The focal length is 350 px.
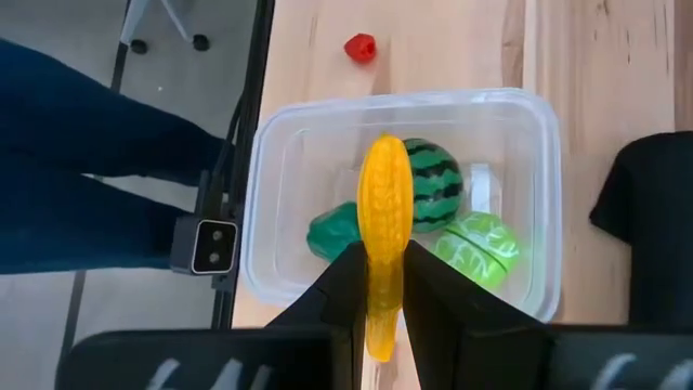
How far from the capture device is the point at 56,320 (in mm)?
1485

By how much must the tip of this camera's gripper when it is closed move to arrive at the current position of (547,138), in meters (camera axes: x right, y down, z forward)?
(0.081, -0.046, 0.056)

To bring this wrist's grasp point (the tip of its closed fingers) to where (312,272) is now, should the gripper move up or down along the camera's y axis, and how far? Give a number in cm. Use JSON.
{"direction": "down", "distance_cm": 4.5}

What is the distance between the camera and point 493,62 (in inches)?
10.29

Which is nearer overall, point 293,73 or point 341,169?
point 341,169

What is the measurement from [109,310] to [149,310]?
0.216 metres

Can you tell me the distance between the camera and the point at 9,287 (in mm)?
1621

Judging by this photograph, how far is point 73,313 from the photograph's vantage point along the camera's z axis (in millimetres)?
1466

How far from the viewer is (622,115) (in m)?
0.227

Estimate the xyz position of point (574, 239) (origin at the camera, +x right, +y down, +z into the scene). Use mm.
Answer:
(143, 29, 226)

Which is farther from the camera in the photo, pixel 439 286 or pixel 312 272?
pixel 312 272

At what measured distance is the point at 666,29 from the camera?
22.6cm

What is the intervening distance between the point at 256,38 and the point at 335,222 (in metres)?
0.219

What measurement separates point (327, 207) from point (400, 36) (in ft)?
0.506

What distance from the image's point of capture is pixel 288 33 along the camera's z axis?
33.2cm

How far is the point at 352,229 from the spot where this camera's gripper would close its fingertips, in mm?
128

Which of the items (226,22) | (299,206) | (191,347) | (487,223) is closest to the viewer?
(191,347)

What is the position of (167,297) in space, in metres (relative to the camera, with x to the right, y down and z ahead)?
(-0.696, 0.381, 1.304)

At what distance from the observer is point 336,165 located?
29.3 centimetres

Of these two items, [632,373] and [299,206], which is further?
[299,206]

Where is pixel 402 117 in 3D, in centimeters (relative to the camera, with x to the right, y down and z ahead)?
(2.9, -4.5, 20.5)

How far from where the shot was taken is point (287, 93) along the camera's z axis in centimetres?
32.2

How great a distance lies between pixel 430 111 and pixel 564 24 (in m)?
0.142

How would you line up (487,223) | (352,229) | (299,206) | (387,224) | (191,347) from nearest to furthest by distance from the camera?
1. (191,347)
2. (387,224)
3. (487,223)
4. (352,229)
5. (299,206)

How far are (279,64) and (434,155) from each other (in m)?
0.194

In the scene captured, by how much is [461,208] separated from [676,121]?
139 millimetres

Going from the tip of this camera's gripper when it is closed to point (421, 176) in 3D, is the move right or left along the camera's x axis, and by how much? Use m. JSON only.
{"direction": "right", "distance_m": 0.030}
